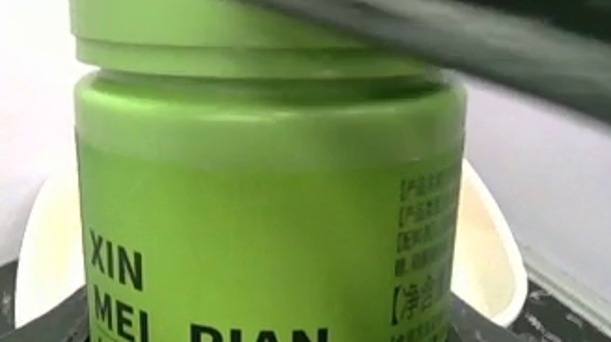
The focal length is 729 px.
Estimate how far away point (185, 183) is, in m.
0.072
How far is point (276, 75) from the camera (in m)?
0.068
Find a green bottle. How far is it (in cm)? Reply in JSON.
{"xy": [259, 287], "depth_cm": 7.5}
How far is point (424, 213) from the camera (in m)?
0.079
